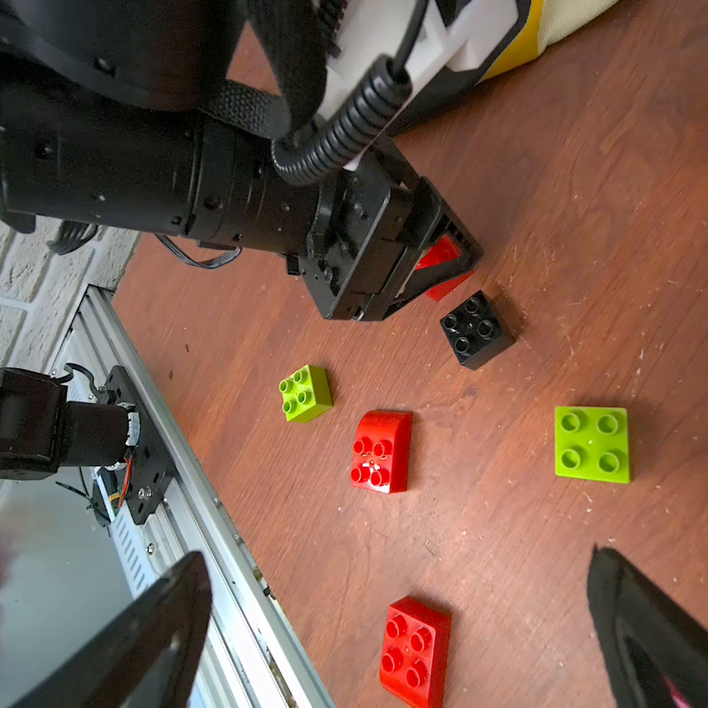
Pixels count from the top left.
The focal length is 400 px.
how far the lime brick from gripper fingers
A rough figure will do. 126 millimetres.
